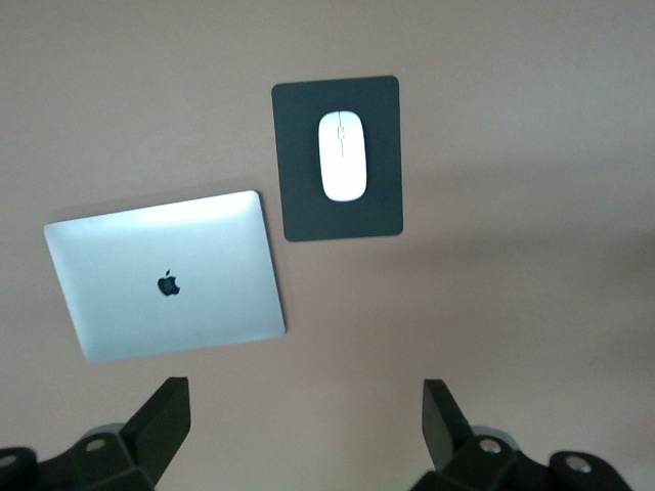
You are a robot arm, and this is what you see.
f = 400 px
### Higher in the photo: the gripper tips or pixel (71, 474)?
the gripper tips

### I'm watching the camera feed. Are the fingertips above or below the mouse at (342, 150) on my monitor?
below

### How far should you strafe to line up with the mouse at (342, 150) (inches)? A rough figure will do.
right: 1 inch

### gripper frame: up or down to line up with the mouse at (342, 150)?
up

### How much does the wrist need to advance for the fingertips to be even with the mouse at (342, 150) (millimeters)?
356 millimeters

